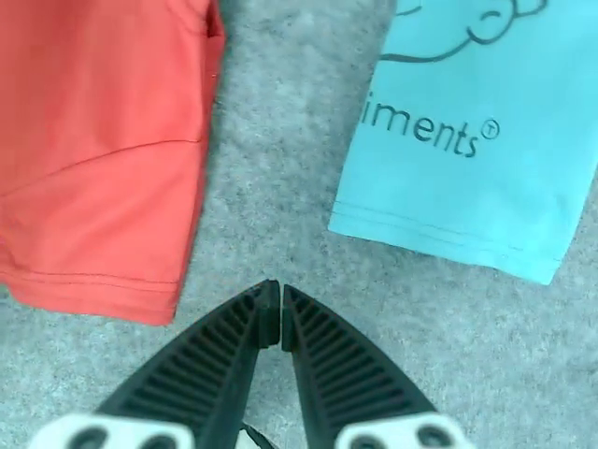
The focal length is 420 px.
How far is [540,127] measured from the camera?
0.780 ft

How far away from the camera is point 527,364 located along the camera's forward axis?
28.9 cm

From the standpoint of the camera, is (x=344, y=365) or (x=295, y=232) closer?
(x=344, y=365)

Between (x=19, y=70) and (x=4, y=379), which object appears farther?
(x=4, y=379)

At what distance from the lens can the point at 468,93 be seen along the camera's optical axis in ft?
0.763

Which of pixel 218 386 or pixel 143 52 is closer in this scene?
pixel 218 386

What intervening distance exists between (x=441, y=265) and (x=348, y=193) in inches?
3.34

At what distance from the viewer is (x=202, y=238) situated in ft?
0.844

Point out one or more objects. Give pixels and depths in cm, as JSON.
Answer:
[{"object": "teal printed shirt", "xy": [477, 141], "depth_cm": 23.8}]

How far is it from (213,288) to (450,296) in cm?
15.3

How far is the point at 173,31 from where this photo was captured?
0.212 metres

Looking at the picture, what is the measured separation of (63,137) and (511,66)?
0.246 m

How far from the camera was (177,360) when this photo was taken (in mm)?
95

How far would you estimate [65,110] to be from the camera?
8.88 inches

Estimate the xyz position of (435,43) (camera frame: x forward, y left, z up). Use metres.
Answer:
(0.226, -0.068, 0.097)

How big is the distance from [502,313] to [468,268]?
0.040 m

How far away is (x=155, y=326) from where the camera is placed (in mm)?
264

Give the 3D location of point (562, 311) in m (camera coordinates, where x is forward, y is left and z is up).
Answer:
(0.283, -0.170, -0.058)
